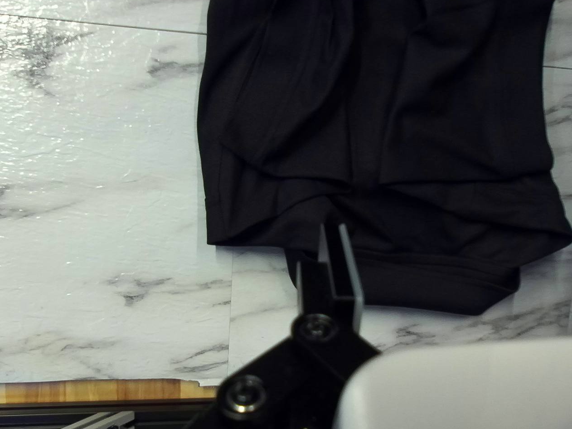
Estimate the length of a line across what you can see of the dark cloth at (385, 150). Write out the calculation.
Physical size ≈ 27.8 cm
Opposite edges: (200, 150), (550, 150)
Size in the image = 550 − 200 = 350 px
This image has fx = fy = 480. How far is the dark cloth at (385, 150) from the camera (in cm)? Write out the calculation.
Depth = focal length × physical size ÷ size in the image = 480 × 27.8 ÷ 350 = 38.1 cm
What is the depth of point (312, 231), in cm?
34.9
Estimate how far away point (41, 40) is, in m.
0.343
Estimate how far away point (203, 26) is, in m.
0.358
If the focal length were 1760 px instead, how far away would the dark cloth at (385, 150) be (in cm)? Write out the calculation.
Depth = focal length × physical size ÷ size in the image = 1760 × 27.8 ÷ 350 = 139.8 cm
